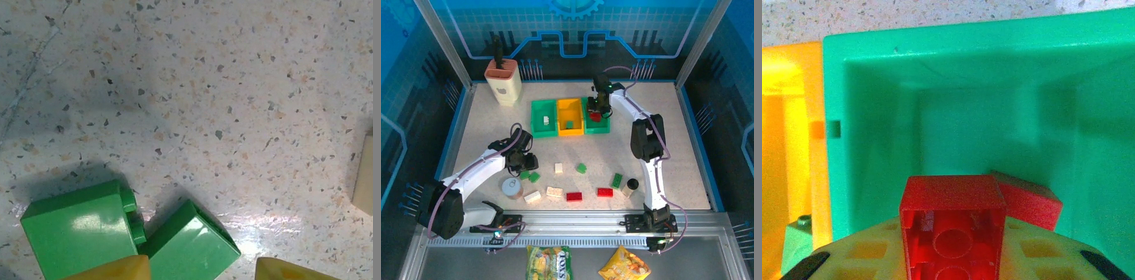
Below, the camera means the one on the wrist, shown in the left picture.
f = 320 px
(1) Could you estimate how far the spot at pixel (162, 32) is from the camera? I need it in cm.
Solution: 13.0
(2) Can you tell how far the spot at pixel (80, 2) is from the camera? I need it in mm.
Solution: 123
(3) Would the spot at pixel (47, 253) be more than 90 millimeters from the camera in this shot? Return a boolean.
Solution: true
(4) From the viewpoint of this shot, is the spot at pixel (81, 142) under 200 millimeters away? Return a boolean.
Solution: true
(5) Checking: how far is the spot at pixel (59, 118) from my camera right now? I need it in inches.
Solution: 5.1
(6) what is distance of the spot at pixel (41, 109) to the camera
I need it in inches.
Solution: 5.1
